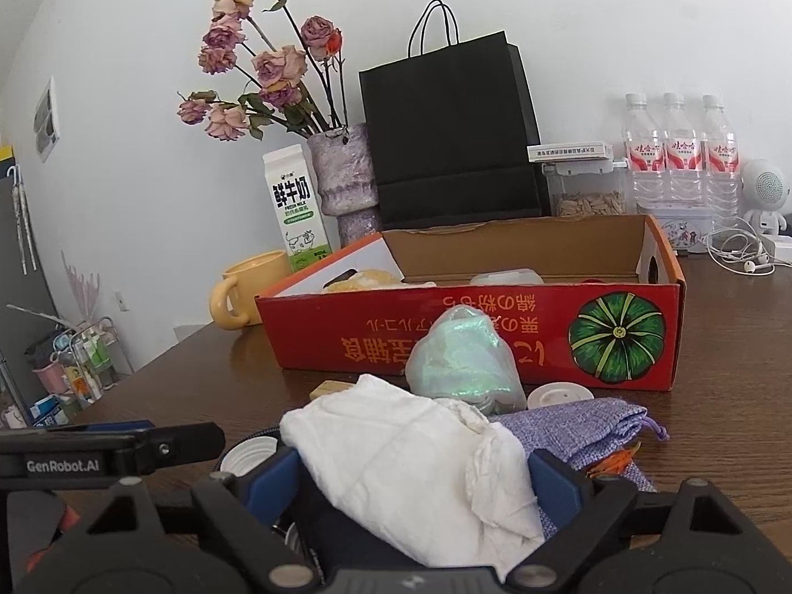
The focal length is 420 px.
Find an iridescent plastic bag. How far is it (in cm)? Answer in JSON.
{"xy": [465, 362], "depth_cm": 19.8}
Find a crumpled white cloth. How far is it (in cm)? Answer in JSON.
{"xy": [409, 478], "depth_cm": 12.1}
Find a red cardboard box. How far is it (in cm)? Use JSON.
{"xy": [325, 338], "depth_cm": 32.4}
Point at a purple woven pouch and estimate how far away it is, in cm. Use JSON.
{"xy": [575, 434], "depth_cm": 15.7}
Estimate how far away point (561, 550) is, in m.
0.063
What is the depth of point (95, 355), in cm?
133.2
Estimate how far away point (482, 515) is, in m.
0.113
